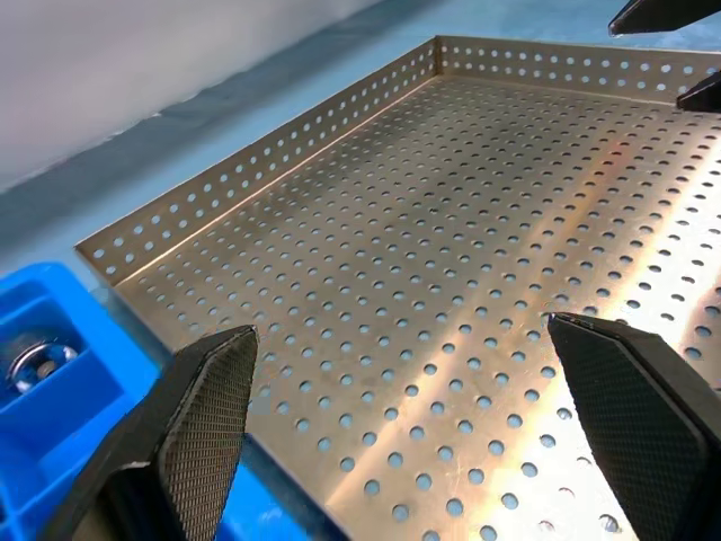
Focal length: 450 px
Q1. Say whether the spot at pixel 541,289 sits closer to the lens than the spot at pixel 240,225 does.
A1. Yep

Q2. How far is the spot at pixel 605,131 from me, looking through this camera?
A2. Around 0.375 metres

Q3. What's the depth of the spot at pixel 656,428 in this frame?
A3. Around 0.069 metres

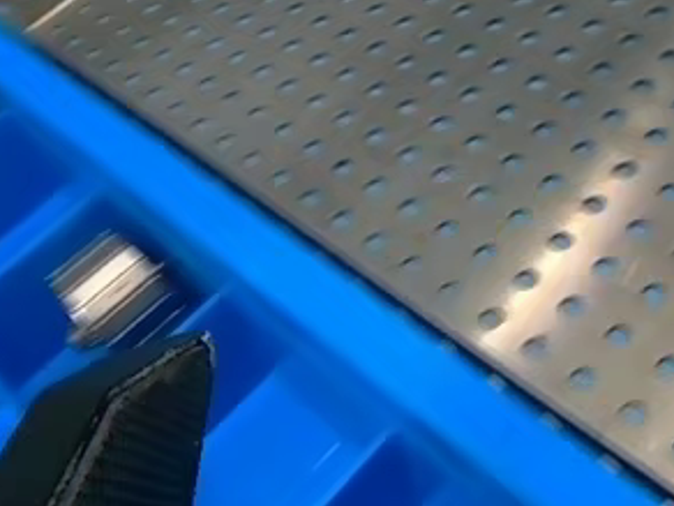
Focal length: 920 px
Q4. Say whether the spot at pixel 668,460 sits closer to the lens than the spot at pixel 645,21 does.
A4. Yep

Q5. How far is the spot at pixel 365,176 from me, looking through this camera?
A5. Around 0.337 metres

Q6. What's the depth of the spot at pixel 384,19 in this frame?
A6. Around 0.389 metres

